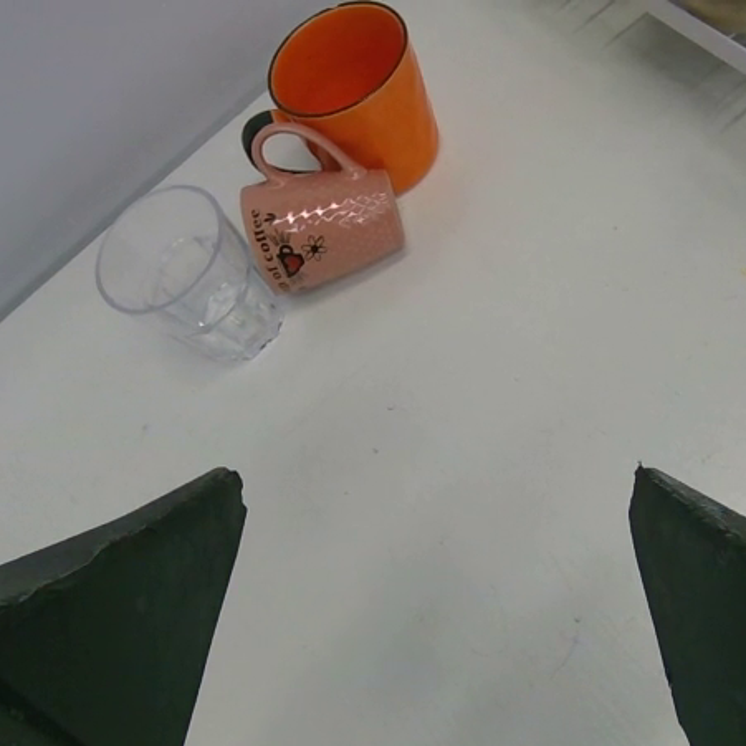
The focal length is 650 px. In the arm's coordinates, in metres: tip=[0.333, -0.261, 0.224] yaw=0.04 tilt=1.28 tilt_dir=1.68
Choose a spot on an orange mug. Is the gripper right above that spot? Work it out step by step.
Orange mug: at (343, 75)
Where the gripper would land: (542, 588)
Offset right in the image: about -0.104 m
Offset up in the image: about 0.320 m
Image right, in the arm's axes = (cos(yaw), sin(yaw)) = (cos(0.04), sin(0.04)) = (0.999, 0.040)
Image up, in the arm's axes = (-sin(yaw), cos(yaw)) = (-0.040, 0.999)
Move = offset right * image right + offset up * image up = -0.104 * (0.999, 0.040) + 0.320 * (-0.040, 0.999) = (-0.117, 0.316) m
Target = tip + move = (0.333, -0.261) + (-0.117, 0.316) = (0.216, 0.055) m
Distance to move = sqrt((-0.117)^2 + 0.316^2) = 0.337 m
Lined up (within 0.02 m)? 0.337 >= 0.02, so no
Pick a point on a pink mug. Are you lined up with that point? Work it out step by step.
Pink mug: at (321, 224)
Where the gripper would land: (542, 588)
Offset right in the image: about -0.109 m
Offset up in the image: about 0.202 m
Image right, in the arm's axes = (cos(yaw), sin(yaw)) = (cos(0.04), sin(0.04)) = (0.999, 0.040)
Image up, in the arm's axes = (-sin(yaw), cos(yaw)) = (-0.040, 0.999)
Move = offset right * image right + offset up * image up = -0.109 * (0.999, 0.040) + 0.202 * (-0.040, 0.999) = (-0.117, 0.197) m
Target = tip + move = (0.333, -0.261) + (-0.117, 0.197) = (0.216, -0.064) m
Distance to move = sqrt((-0.117)^2 + 0.197^2) = 0.229 m
Lined up (within 0.02 m)? 0.229 >= 0.02, so no
